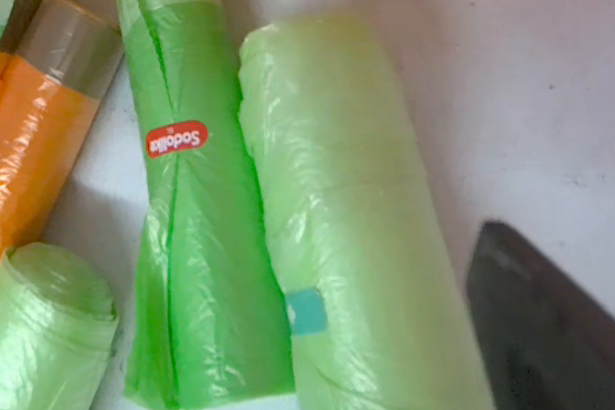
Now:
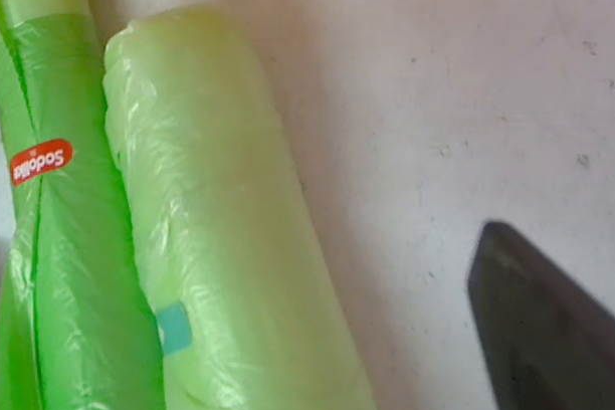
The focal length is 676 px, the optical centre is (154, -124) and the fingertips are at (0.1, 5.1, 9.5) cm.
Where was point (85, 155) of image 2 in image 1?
[220, 138]
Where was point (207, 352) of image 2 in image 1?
[342, 338]
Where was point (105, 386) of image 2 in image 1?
[236, 352]
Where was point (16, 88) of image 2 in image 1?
[154, 68]
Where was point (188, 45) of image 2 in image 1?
[329, 49]
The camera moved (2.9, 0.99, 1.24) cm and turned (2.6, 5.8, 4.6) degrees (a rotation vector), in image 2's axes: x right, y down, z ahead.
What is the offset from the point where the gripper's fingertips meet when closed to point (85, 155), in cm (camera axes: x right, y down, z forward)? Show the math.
Match in image 1: (220, 138)
Lens distortion: small
With the camera's turn undone = (220, 138) rotated by (-2.6, -5.8, -4.6) degrees = (174, 169)
Disparity in x = 174 - 85 = 89 px
Pixels from centre = 174 - 154 = 20 px
Depth = (focal length · move right - pixels from centre · move ahead) / disparity = (676 · 2.9 - 20 · 1.24) / 89 = (1960.4 - 24.8) / 89 = 1935.6 / 89 = 21.7 cm
Right of the camera ≈ -2.2 cm
Down from the camera ≈ 8.4 cm
Offset = (right, down, depth) - fingertips = (-2.2, 8.4, 21.7) - (0.1, 5.1, 9.5) = (-2.3, 3.3, 12.2) cm
Would the fingertips close on that exact spot? no
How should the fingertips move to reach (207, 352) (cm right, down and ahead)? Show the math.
Match in image 1: (342, 338)
Lens distortion: small
With the camera's turn undone = (342, 338) rotated by (-2.6, -5.8, -4.6) degrees = (312, 357)
Disparity in x = 312 - 207 = 105 px
Pixels from centre = 312 - 154 = 158 px
Depth = (focal length · move right - pixels from centre · move ahead) / disparity = (676 · 2.9 - 158 · 1.24) / 105 = (1960.4 - 195.92) / 105 = 1764.48 / 105 = 16.8 cm
Right of the camera ≈ 1.3 cm
Down from the camera ≈ 11.0 cm
Offset = (right, down, depth) - fingertips = (1.3, 11.0, 16.8) - (0.1, 5.1, 9.5) = (1.2, 5.9, 7.3) cm
Would the fingertips close on that exact spot? no
